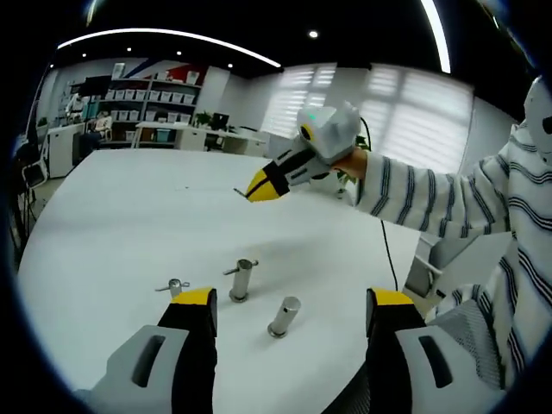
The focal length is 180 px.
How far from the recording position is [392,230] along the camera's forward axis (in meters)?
0.735

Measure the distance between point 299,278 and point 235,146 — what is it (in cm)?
349.0

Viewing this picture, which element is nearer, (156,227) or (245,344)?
(245,344)

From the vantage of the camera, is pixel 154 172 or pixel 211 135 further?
pixel 211 135

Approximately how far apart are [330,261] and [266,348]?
0.250 meters

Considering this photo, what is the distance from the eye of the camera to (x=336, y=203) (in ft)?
2.731

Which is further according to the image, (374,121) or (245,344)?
(374,121)

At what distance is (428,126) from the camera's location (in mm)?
1675

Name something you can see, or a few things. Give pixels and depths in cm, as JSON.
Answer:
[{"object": "striped sleeve", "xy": [431, 198], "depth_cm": 23.2}]

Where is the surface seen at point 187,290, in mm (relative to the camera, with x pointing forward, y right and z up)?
(210, -140, -110)

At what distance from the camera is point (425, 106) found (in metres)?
1.632

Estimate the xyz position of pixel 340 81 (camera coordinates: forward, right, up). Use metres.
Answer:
(2.516, 0.907, 2.266)

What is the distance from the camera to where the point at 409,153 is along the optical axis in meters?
1.929

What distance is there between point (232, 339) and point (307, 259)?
0.762 ft

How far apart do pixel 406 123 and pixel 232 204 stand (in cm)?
252.7

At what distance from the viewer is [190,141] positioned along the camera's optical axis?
2368 mm

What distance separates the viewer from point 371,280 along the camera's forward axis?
1.174 ft

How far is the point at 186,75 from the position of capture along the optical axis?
3.317 metres
